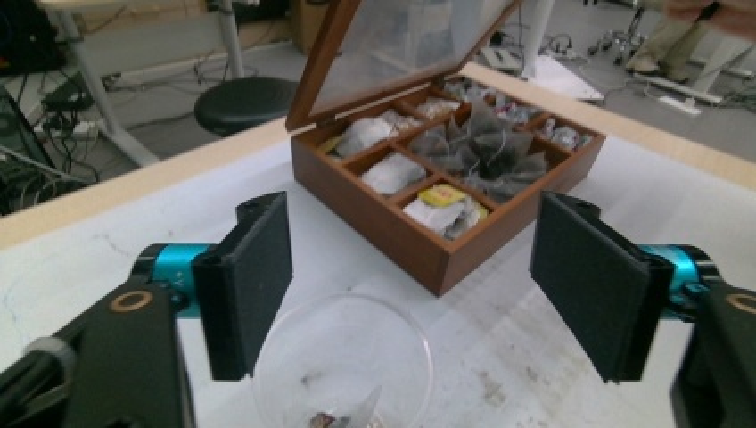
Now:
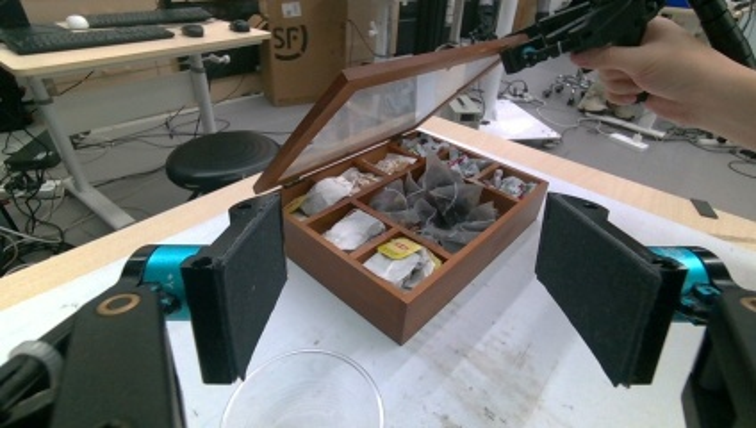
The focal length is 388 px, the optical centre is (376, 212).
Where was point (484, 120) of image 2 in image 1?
[522, 76]
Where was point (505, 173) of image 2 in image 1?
[557, 124]
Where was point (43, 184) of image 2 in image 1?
[77, 125]
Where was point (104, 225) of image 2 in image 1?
[134, 167]
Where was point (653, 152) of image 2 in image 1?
[705, 119]
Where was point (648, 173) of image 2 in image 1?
[697, 141]
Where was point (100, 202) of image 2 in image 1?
[132, 145]
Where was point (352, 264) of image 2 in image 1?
[390, 209]
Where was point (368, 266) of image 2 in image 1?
[408, 212]
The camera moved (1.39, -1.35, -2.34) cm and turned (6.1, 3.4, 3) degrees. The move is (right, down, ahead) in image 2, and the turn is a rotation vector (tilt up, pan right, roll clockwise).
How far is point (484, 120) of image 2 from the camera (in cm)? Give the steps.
In image 1: (522, 76)
Lens distortion: small
Corrected for the turn = (522, 76) rotated by (-6.1, -3.4, -3) degrees = (486, 117)
Shift in y = 117 − 120 = -3 px, too small to triangulate
Estimated depth ≈ 228.1 cm
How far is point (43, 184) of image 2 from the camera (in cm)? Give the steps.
In image 1: (77, 125)
Lens distortion: small
Corrected for the turn = (77, 125) rotated by (-6.1, -3.4, -3) degrees = (41, 181)
Shift in y = 181 − 184 = -3 px, too small to triangulate
Estimated depth ≈ 163.9 cm
